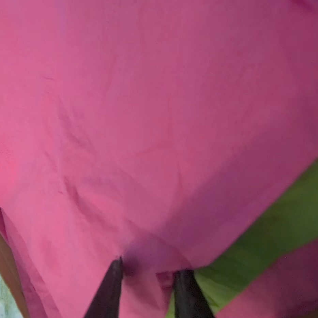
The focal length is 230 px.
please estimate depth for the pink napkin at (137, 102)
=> Somewhere near 8.3 cm.
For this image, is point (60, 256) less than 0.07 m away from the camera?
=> No
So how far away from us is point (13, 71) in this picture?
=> That's 11.9 cm.
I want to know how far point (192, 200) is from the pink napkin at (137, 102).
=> I get 3.9 cm.
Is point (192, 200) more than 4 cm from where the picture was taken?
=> Yes
